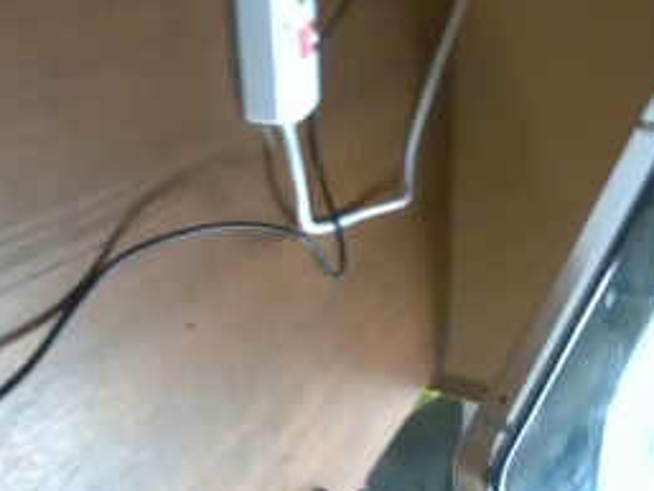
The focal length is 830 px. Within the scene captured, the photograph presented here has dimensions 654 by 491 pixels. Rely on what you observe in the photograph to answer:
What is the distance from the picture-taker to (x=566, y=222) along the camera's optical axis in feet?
2.85

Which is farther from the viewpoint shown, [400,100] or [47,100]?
[400,100]

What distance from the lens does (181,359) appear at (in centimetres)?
48.8

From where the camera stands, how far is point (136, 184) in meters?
0.43

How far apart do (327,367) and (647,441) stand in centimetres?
54.9

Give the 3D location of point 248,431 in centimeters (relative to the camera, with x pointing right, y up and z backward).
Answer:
(-5.6, -13.2, -57.6)

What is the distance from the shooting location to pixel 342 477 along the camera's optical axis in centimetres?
74.5

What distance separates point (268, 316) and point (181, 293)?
0.11 metres

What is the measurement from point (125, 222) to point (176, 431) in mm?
140

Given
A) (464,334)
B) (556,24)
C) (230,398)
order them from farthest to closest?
1. (464,334)
2. (556,24)
3. (230,398)

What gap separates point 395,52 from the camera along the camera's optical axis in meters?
0.73

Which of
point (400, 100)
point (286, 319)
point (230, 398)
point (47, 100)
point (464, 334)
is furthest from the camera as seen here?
point (464, 334)

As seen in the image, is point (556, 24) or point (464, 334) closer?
point (556, 24)

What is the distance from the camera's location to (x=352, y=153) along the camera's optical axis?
0.67 metres

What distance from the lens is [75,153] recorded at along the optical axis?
0.39 metres

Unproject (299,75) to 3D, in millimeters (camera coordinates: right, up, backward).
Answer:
(-18, 105, -526)

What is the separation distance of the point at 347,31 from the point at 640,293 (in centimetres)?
53.5

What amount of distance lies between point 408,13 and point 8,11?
0.46m

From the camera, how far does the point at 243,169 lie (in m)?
0.53

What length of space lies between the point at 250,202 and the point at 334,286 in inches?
6.37

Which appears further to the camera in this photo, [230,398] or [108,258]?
[230,398]

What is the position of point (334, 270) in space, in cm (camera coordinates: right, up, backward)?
(0.6, -2.2, -67.2)

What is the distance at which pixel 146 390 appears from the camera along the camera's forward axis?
0.46 m
